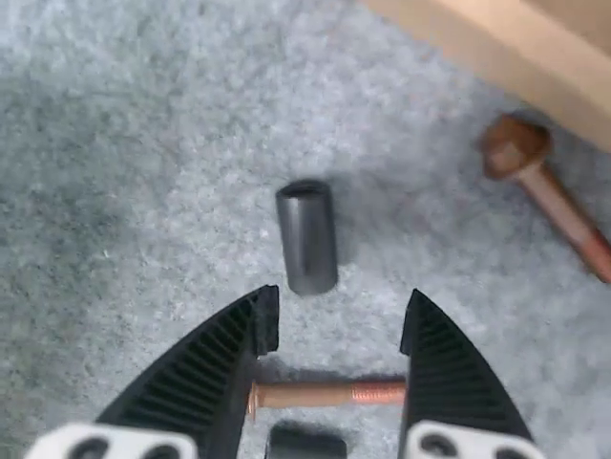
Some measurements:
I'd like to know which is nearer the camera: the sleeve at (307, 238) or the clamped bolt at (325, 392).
the sleeve
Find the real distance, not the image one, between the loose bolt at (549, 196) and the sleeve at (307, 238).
7.6 centimeters
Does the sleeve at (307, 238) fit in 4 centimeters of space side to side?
yes
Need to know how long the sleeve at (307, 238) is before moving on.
3.8 centimeters
